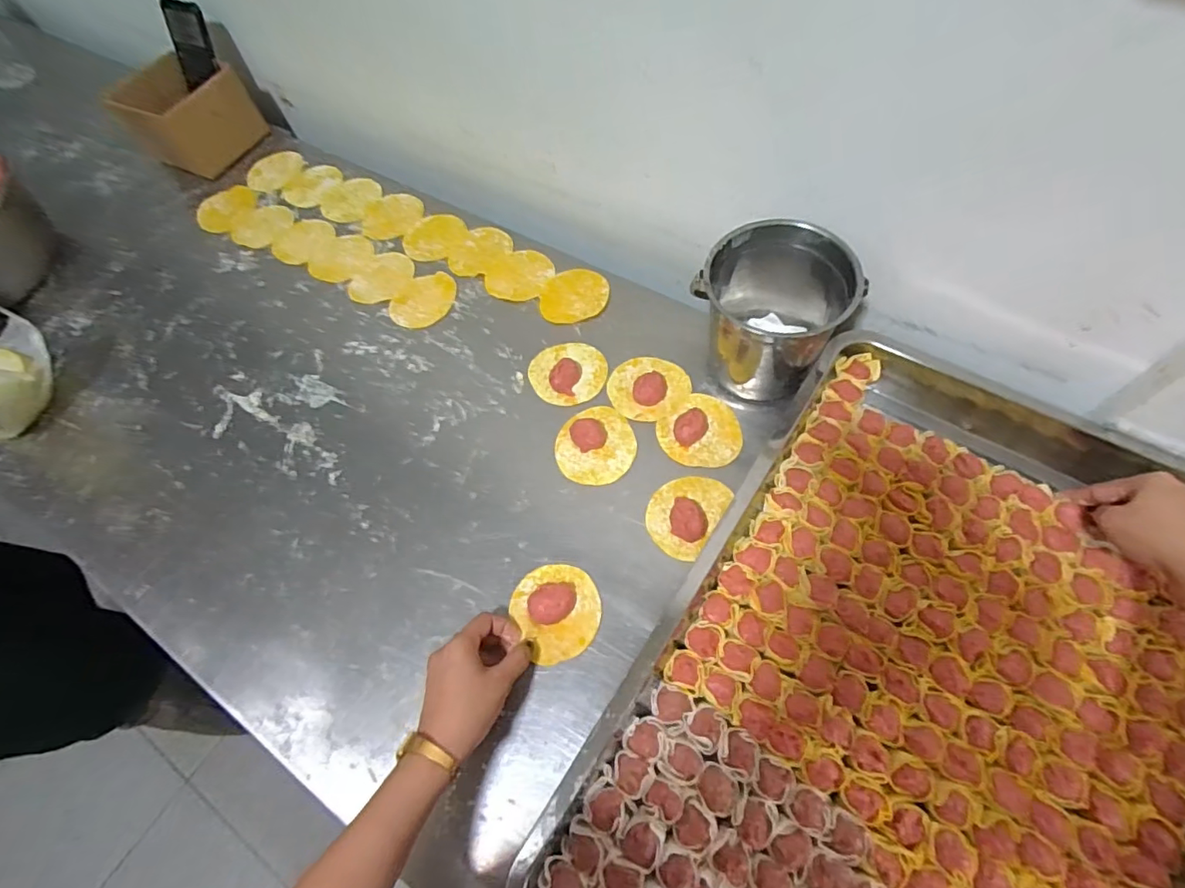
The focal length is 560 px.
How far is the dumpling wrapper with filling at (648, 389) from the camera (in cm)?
61.9
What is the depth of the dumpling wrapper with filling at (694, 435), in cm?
58.1
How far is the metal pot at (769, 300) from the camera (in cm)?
56.9
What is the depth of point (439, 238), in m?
0.753
